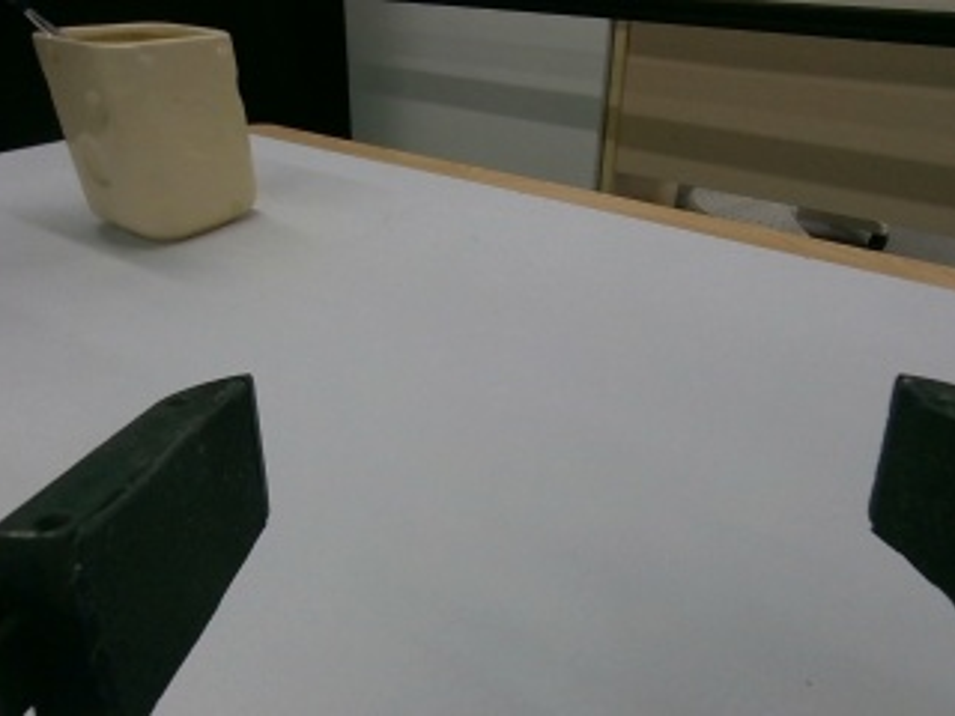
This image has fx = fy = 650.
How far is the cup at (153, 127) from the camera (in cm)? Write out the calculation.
Real size ≈ 10.1 cm
Edge pixels: (67, 142), (243, 112)
Size in pixels = √((243 − 67)² + (142 − 112)²) = 179 px
Depth = focal length × real size / size in pixels = 650 × 10.1 / 179 = 36.7 cm
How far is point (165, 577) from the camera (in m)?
0.070
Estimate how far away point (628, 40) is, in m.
1.399
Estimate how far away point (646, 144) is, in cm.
149.4
